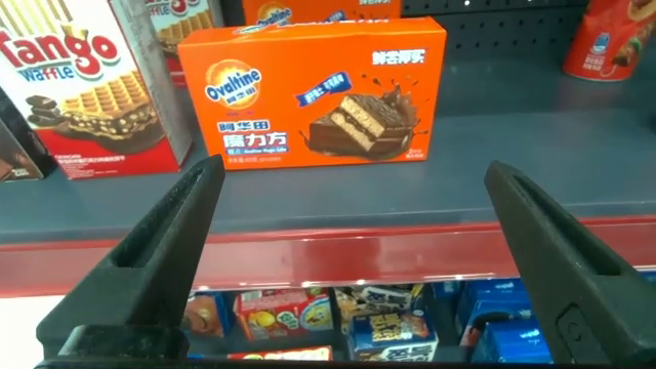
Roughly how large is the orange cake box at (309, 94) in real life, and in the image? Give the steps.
Actual span ≈ 17.1 cm
Edge pixels: (193, 100), (437, 88)
Span in the image = √((437 − 193)² + (100 − 88)²) = 244 px
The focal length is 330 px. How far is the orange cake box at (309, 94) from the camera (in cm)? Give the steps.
Distance = focal length × actual span ÷ span in the image = 330 × 17.1 ÷ 244 = 23.1 cm
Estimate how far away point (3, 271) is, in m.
0.230
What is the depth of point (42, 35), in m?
0.203
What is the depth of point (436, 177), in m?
0.253
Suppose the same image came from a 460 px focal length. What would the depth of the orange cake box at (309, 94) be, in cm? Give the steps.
Distance = focal length × actual span ÷ span in the image = 460 × 17.1 ÷ 244 = 32.2 cm
